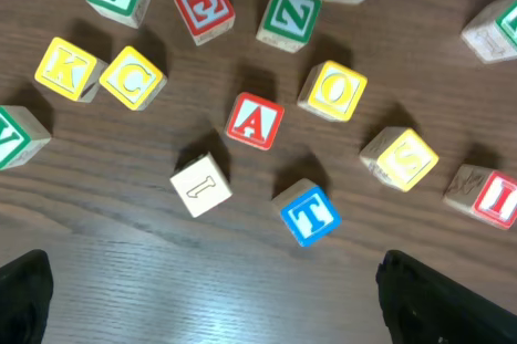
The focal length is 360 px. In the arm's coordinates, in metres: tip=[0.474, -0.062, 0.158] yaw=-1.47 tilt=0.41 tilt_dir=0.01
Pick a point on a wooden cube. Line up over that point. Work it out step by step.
Wooden cube: at (400, 159)
Spot straight below the gripper: (202, 188)
Error right in the image ~ 0.126 m
Error up in the image ~ 0.019 m
Image right, in the arm's axes = (cos(yaw), sin(yaw)) = (cos(-1.47), sin(-1.47)) = (0.101, -0.995)
Image up, in the arm's axes = (-sin(yaw), cos(yaw)) = (0.995, 0.101)
Move = error right * image right + error up * image up = 0.126 * (0.101, -0.995) + 0.019 * (0.995, 0.101) = (0.032, -0.123) m
New position = tip + move = (0.474, -0.062) + (0.032, -0.123) = (0.506, -0.185) m
Distance to move = sqrt(0.032**2 + (-0.123)**2) = 0.127 m
Lined up already (within 0.02 m)? 0.127 >= 0.02, so no
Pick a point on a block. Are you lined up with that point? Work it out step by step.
Block: at (11, 135)
Spot straight below the gripper: (202, 188)
Error right in the image ~ -0.119 m
Error up in the image ~ 0.032 m
Image right, in the arm's axes = (cos(yaw), sin(yaw)) = (cos(-1.47), sin(-1.47)) = (0.101, -0.995)
Image up, in the arm's axes = (-sin(yaw), cos(yaw)) = (0.995, 0.101)
Move = error right * image right + error up * image up = -0.119 * (0.101, -0.995) + 0.032 * (0.995, 0.101) = (0.020, 0.122) m
New position = tip + move = (0.474, -0.062) + (0.020, 0.122) = (0.494, 0.060) m
Distance to move = sqrt(0.020**2 + 0.122**2) = 0.124 m
Lined up (within 0.02 m)? 0.124 >= 0.02, so no
